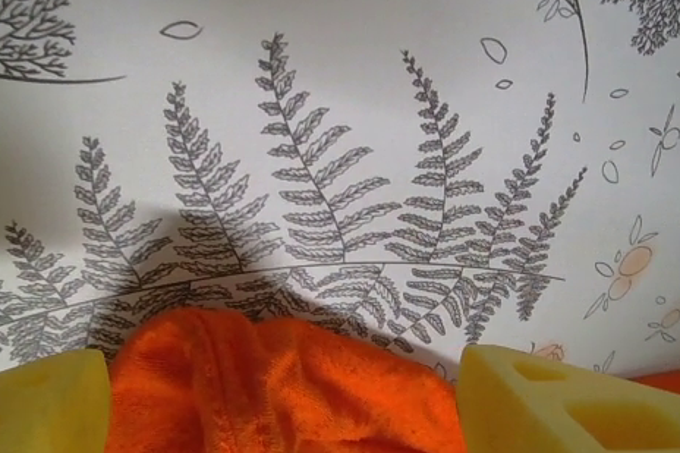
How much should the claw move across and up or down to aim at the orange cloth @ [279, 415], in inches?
left by 0.0 / down by 1.1

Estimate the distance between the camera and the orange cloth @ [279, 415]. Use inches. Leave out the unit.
4.7

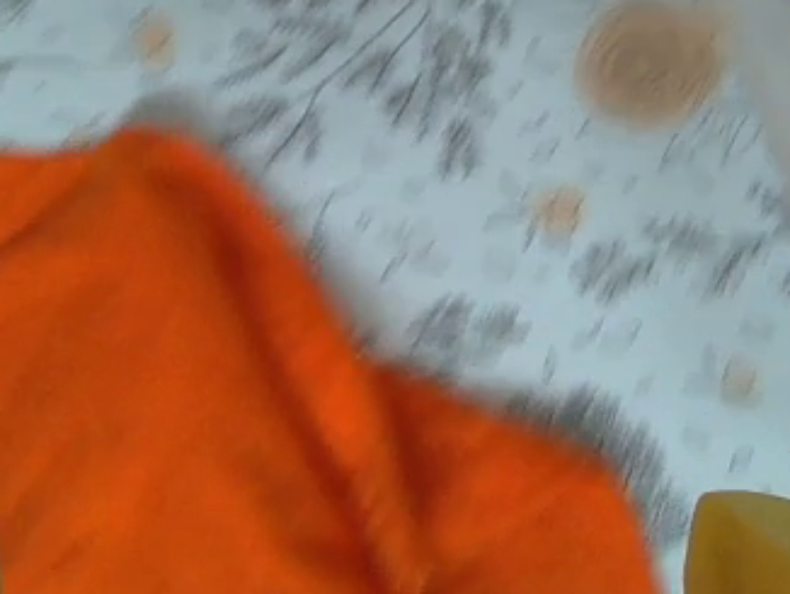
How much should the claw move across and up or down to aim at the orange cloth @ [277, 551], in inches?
left by 0.5 / down by 4.7

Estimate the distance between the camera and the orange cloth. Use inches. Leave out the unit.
9.6

